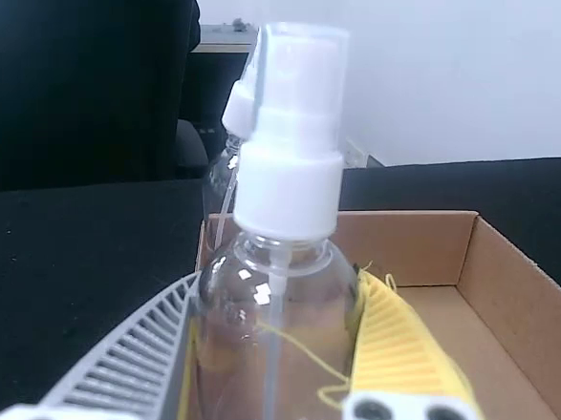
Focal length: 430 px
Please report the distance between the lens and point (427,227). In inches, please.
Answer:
The distance between the lens and point (427,227) is 10.5 inches.
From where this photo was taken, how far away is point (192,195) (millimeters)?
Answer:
Point (192,195) is at a depth of 387 millimeters.
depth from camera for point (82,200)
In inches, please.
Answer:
Point (82,200) sits 14.2 inches from the camera.
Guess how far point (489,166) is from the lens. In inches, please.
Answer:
The distance from the camera to point (489,166) is 19.2 inches.
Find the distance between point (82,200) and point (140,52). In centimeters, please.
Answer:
From point (82,200) to point (140,52) it is 21.8 centimeters.
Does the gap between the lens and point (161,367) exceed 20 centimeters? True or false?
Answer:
false
